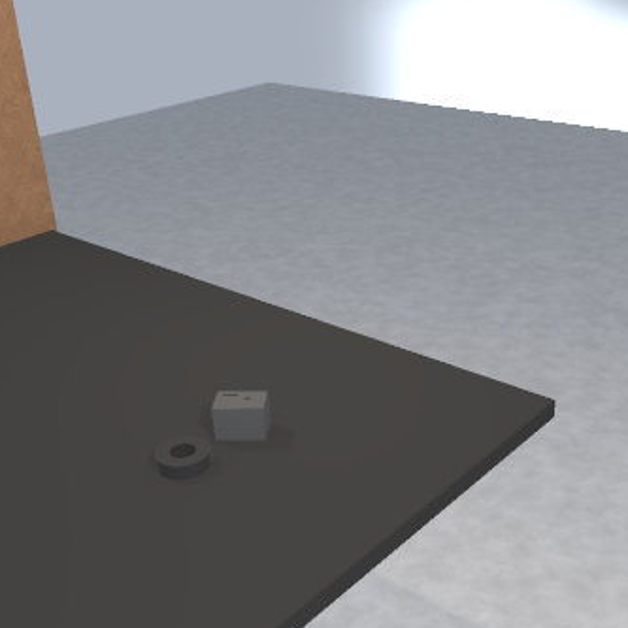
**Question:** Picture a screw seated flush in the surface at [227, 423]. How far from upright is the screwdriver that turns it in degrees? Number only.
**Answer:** 90

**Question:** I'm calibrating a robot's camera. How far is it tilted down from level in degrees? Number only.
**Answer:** 25

